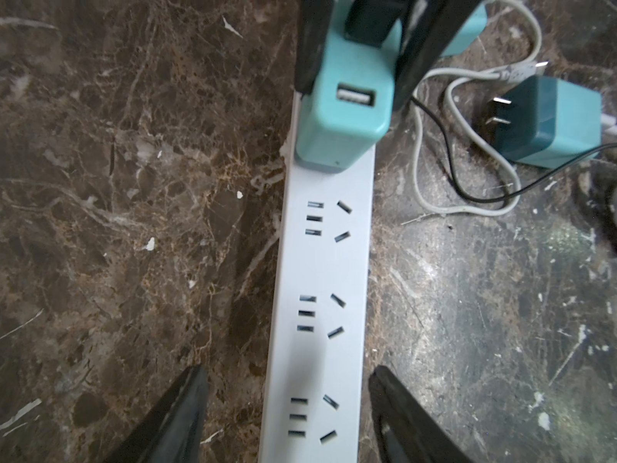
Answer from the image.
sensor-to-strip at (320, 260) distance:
12 cm
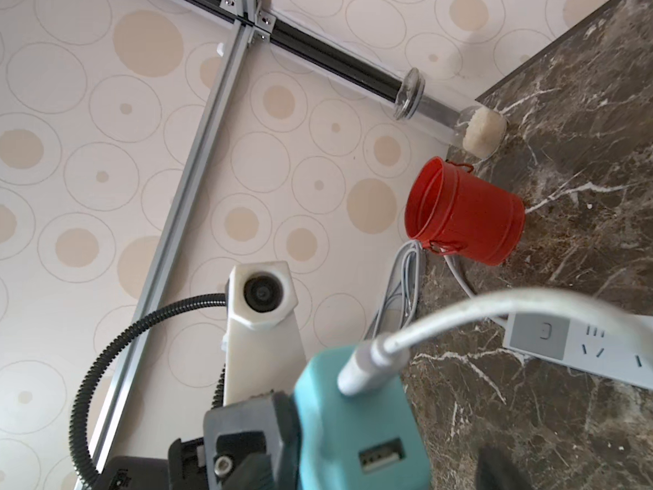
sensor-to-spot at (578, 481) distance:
26 cm
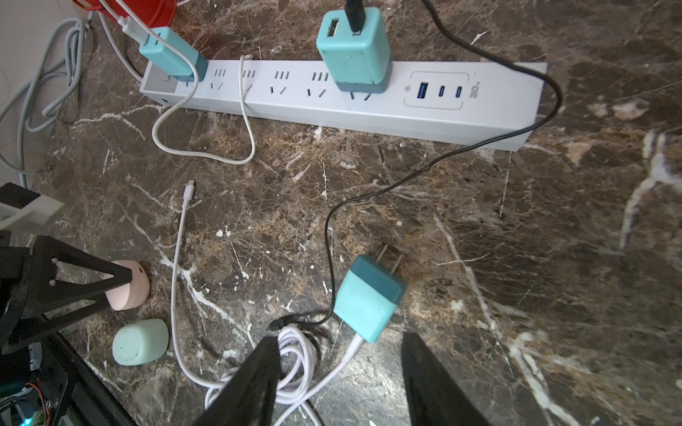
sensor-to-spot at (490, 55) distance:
19 cm
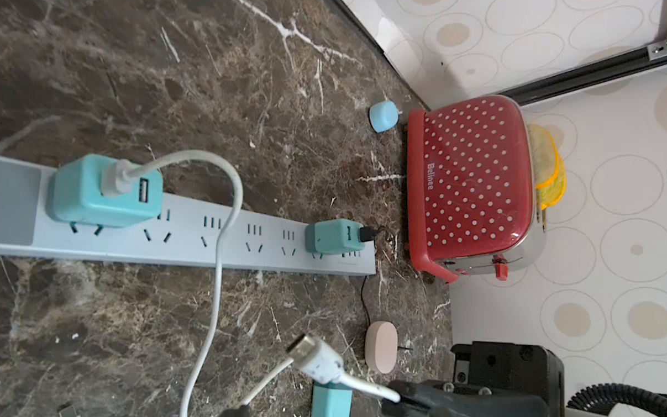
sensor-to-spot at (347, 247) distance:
34 cm
